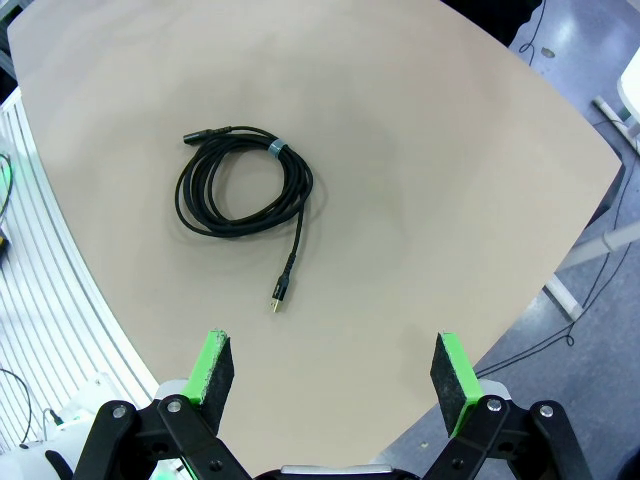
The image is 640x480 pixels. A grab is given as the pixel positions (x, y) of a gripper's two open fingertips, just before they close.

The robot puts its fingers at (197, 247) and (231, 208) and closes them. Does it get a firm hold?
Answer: Yes

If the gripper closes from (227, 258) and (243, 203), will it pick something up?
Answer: Yes

